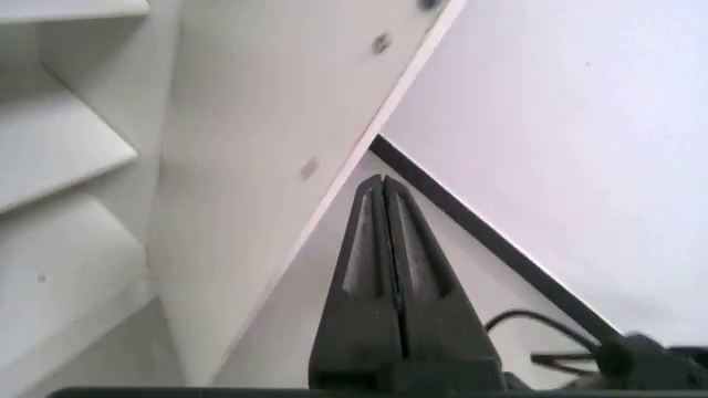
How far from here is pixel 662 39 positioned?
50.7 cm

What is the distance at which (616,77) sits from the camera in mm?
542

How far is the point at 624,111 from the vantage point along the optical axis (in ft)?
1.831

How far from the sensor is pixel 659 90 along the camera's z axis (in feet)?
1.752

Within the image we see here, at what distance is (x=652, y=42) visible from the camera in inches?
20.08

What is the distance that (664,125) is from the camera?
0.556 m

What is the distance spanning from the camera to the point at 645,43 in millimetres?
512
